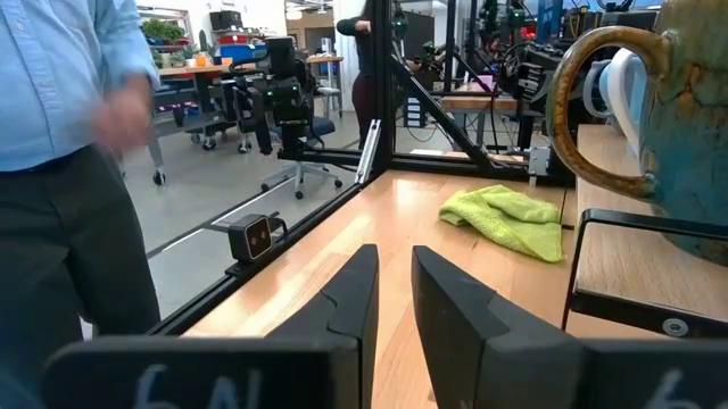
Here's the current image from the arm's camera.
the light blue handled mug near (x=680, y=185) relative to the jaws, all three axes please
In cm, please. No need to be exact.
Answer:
right by 13 centimetres / up by 1 centimetre / forward by 6 centimetres
